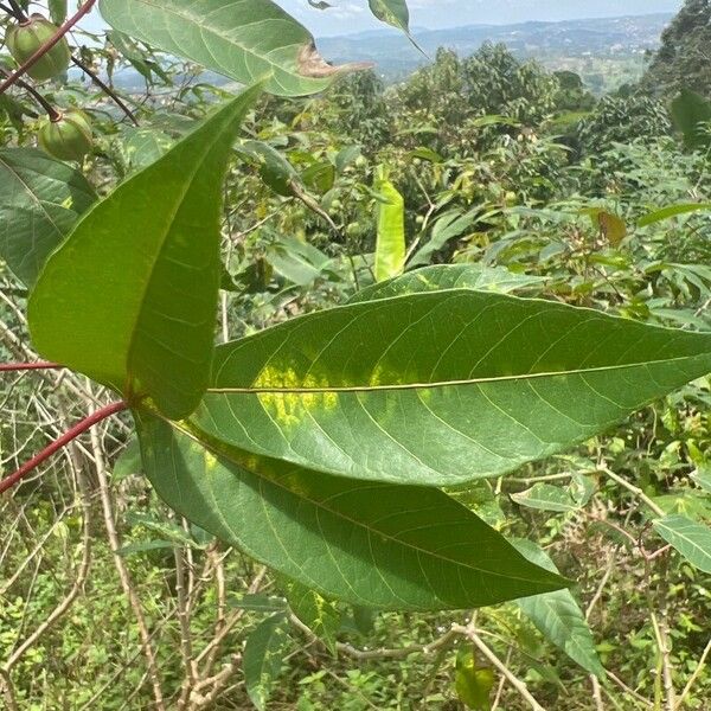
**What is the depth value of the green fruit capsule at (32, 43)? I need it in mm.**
486

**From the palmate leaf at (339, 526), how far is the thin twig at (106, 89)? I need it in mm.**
256

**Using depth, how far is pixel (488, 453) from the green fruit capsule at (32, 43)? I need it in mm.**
291

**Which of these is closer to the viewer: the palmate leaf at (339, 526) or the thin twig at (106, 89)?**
palmate leaf

